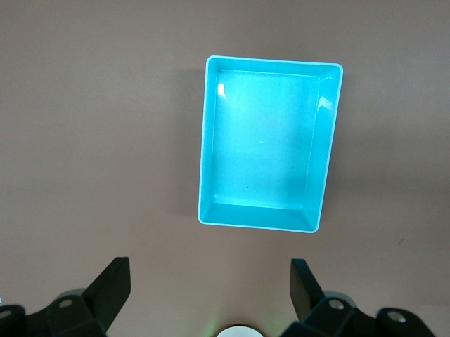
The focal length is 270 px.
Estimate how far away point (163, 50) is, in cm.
57.6
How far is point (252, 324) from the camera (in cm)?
72.2
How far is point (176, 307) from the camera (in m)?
0.721
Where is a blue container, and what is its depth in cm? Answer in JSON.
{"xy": [271, 109], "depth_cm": 59.3}
